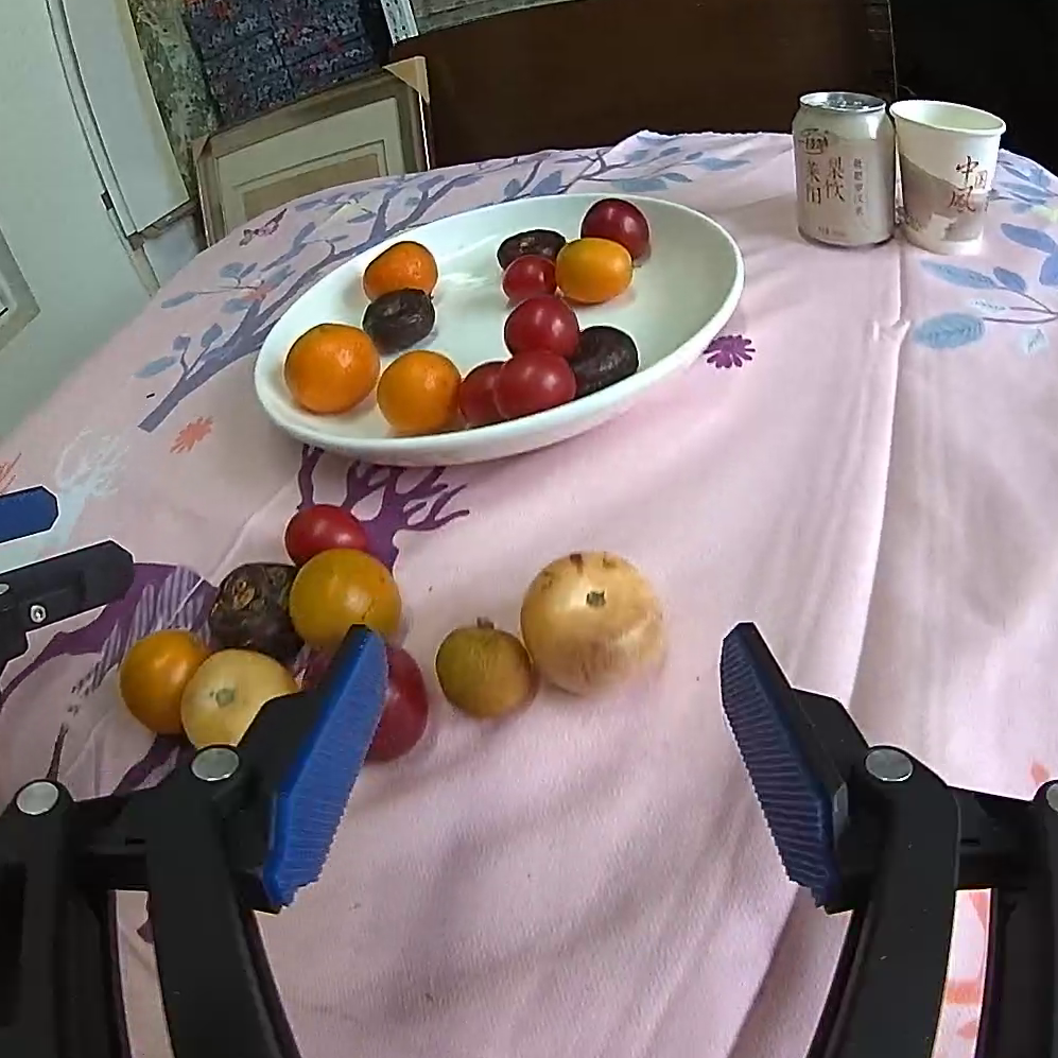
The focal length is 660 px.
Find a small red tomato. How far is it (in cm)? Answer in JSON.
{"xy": [542, 323], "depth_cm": 25.1}
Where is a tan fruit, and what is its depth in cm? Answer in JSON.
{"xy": [484, 668], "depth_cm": 17.7}
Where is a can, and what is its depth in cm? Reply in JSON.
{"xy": [844, 132], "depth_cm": 30.9}
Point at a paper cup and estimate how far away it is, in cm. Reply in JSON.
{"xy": [950, 145], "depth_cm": 27.8}
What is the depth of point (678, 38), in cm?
92.3
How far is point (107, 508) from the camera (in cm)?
31.1
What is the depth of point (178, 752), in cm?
19.0
